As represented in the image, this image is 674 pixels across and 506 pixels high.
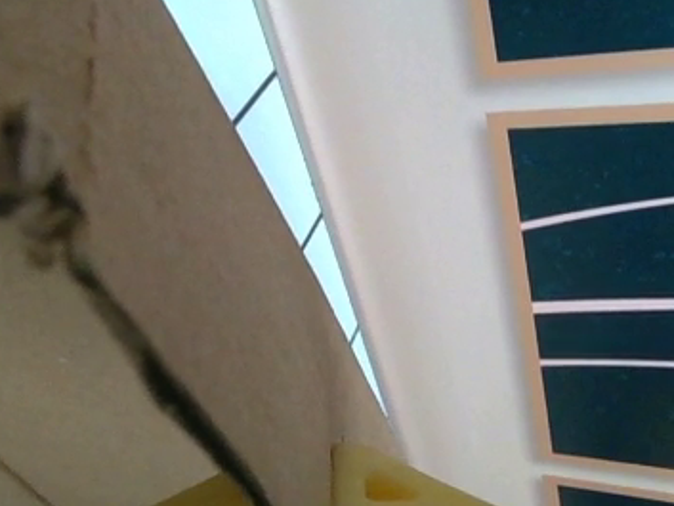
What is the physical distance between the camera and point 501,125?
44.0 centimetres

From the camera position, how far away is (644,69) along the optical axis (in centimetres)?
39.3

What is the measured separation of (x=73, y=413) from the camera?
0.248 meters

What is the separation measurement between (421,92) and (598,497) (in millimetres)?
395

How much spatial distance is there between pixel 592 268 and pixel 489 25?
0.176 meters

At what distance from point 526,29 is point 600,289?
0.613 feet

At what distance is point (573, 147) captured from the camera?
0.436 metres

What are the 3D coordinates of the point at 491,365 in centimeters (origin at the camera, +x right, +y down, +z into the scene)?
(11.5, 8.4, 57.7)

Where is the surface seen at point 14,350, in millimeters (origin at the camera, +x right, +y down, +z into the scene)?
(-101, 30, 232)

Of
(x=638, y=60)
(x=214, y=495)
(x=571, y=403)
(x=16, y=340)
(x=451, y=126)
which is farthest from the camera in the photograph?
(x=571, y=403)

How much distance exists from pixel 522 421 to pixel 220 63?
389 mm

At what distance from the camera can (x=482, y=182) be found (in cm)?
46.9

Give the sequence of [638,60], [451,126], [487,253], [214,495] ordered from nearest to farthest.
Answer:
[214,495] < [638,60] < [451,126] < [487,253]

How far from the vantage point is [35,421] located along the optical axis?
24.2 cm

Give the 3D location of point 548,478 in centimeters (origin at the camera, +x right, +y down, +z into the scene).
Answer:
(17.6, 18.7, 64.7)

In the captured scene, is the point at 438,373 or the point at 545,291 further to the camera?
the point at 438,373

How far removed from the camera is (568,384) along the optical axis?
1.858ft

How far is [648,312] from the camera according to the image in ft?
1.635

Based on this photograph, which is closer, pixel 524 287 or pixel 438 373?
pixel 524 287

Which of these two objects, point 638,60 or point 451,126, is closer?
point 638,60

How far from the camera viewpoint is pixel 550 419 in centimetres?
59.7

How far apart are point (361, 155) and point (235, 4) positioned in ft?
0.455

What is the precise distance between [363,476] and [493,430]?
568mm
